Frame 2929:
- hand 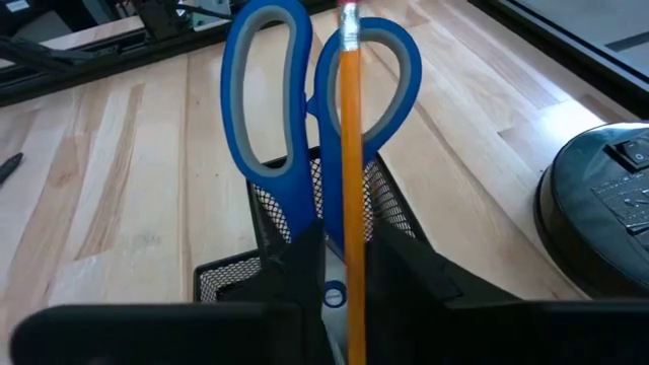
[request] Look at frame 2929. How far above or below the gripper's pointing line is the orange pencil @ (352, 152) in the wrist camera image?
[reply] In the wrist camera image, the vertical offset of the orange pencil @ (352, 152) from the gripper's pointing line is 2.8 cm up.
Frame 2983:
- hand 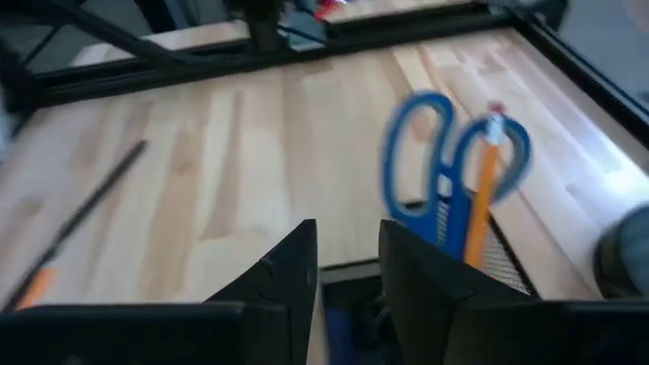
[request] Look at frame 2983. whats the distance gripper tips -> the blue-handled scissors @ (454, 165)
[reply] The gap from the gripper tips to the blue-handled scissors @ (454, 165) is around 9.1 cm.
